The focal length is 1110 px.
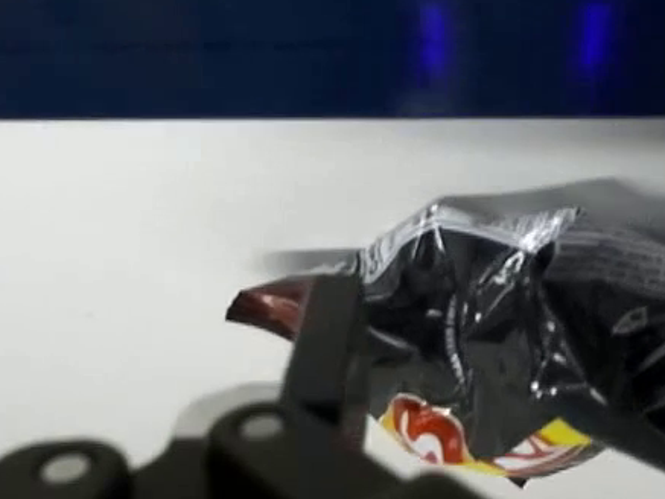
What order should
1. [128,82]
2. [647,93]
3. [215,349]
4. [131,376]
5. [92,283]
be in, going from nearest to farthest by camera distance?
[647,93] < [128,82] < [92,283] < [215,349] < [131,376]

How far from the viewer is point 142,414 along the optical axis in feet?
1.297

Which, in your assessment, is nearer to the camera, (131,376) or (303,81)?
(303,81)

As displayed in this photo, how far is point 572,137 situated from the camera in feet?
0.777

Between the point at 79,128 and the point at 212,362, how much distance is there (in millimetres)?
116

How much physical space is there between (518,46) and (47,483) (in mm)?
166

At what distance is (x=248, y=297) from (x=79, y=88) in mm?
64

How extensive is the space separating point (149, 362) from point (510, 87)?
0.169m

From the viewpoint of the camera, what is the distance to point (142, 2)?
0.274 metres

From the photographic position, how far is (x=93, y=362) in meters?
0.364

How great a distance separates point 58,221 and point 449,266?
0.106 m

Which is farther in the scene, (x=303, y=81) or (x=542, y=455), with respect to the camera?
(x=542, y=455)

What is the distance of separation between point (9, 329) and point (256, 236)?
0.344ft

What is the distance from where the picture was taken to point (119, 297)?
32.6 centimetres

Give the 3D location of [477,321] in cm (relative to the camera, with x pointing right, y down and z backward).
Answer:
(3.1, 1.6, -23.9)

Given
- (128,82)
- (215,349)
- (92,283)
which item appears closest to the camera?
(128,82)

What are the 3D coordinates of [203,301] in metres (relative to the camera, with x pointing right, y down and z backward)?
(-0.036, 0.015, -0.321)

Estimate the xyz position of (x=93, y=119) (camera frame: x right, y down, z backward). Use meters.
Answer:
(-0.053, -0.029, -0.255)

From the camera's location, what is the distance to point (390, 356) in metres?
0.271

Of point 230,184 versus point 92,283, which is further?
point 92,283

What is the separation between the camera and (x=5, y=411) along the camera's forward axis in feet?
1.338

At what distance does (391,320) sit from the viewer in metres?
0.266

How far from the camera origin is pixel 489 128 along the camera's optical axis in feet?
0.781
